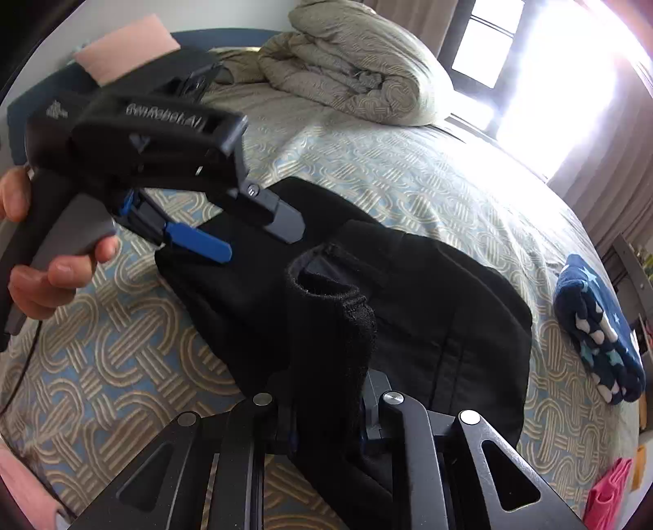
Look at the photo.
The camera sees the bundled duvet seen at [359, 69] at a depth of 21in.
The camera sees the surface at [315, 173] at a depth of 13in.
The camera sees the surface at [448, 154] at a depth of 22in.
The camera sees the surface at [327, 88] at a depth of 23in.
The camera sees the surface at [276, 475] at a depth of 5in.
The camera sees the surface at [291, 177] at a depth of 11in.
